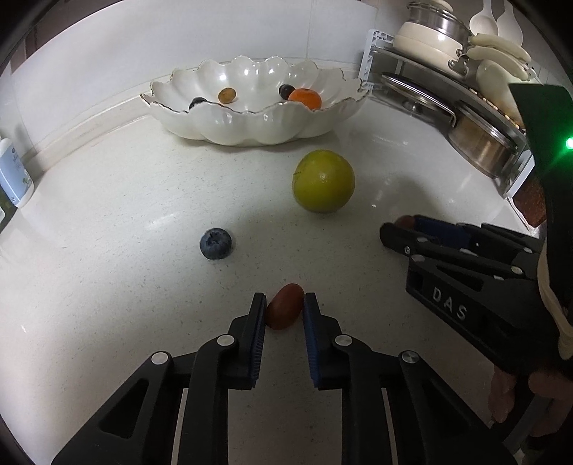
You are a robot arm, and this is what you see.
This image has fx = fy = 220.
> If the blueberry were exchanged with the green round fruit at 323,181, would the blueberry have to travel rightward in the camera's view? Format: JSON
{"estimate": "yes"}
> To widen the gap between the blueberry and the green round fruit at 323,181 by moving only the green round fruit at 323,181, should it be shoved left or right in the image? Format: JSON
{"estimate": "right"}
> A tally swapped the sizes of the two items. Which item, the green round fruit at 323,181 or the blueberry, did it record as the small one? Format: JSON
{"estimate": "the green round fruit"}
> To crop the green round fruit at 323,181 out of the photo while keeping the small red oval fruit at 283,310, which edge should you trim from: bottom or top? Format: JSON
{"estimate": "top"}
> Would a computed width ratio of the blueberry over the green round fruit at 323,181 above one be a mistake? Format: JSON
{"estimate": "yes"}
